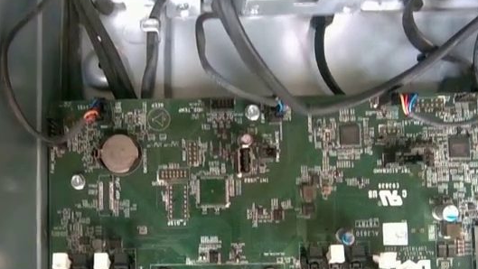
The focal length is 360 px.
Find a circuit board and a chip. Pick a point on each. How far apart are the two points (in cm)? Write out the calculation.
Circuit board: pixel (360, 202), depth ≈ 18.9 cm
Chip: pixel (459, 143), depth ≈ 18.9 cm
Gap across the image ≈ 6.1 cm
Depth gap = 18.9 - 18.9 = 0.0 cm
Distance = sqrt(gap across the image^2 + depth gap^2) = sqrt(6.1^2 + 0.0^2) = 6.1 cm
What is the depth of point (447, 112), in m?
0.191
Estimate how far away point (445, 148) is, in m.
0.190
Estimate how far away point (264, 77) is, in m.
0.148
